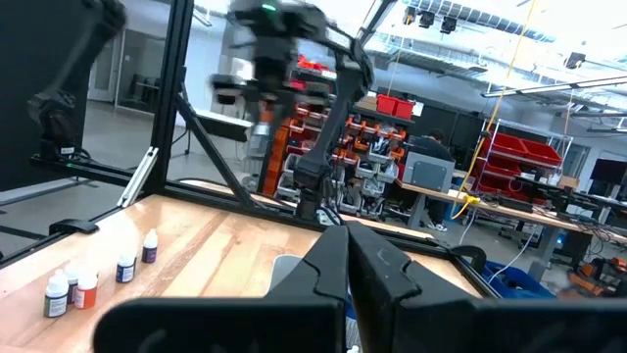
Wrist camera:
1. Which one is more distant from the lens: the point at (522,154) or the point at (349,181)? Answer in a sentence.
That's the point at (522,154).
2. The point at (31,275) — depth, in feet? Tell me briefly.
Roughly 1.2 feet.
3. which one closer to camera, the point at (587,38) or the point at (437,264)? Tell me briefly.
Going with the point at (437,264).
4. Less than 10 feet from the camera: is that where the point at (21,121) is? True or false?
true
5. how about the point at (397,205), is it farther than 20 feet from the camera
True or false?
false
